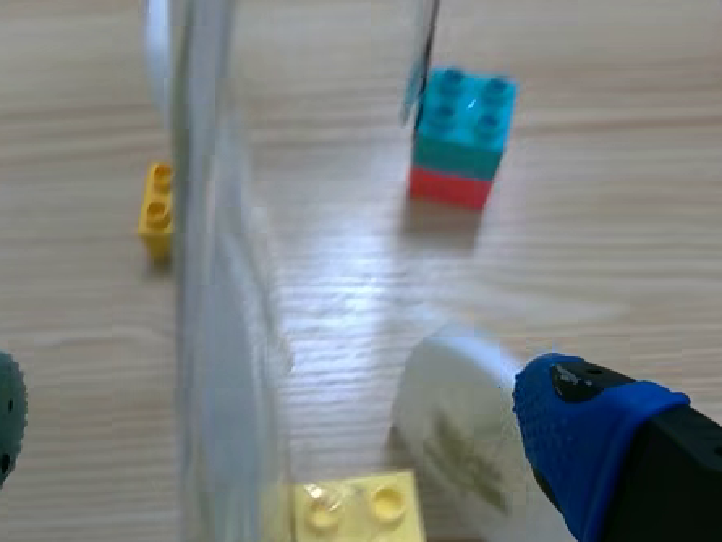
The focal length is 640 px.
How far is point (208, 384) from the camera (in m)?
0.237
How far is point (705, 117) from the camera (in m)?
0.280
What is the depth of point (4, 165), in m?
0.272
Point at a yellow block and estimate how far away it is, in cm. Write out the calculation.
Pixel: (159, 204)
Opposite edges: (155, 164), (155, 259)
Apparent size = 259 − 164 = 95 px
Physical size ≈ 3.7 cm
Depth = focal length × physical size / apparent size = 640 × 3.7 / 95 = 24.9 cm
